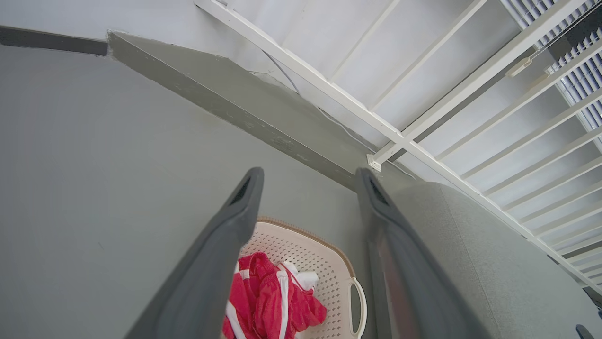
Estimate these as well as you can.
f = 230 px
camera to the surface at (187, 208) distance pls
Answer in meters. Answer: The surface at (187, 208) sits about 0.526 meters away.
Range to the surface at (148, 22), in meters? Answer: Estimated at 0.619 meters.
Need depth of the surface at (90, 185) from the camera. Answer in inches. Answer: I'd estimate 17.3 inches.
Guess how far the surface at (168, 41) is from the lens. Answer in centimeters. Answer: 69.7 centimeters, roughly.
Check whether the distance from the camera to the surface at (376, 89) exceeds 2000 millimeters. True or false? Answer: false
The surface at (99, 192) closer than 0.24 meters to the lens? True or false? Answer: false
